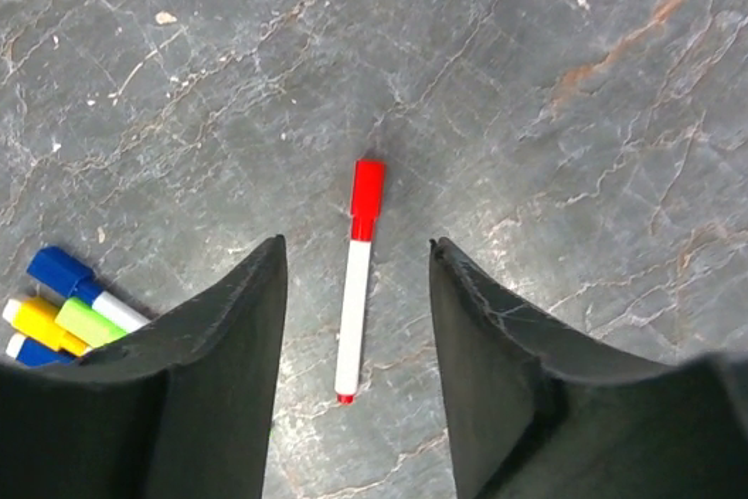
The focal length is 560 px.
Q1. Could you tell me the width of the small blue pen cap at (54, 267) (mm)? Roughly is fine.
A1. Approx. 15 mm.

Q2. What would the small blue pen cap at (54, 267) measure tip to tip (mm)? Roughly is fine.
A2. Approx. 23 mm.

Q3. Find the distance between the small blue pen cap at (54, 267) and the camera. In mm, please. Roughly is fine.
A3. Approx. 242 mm.

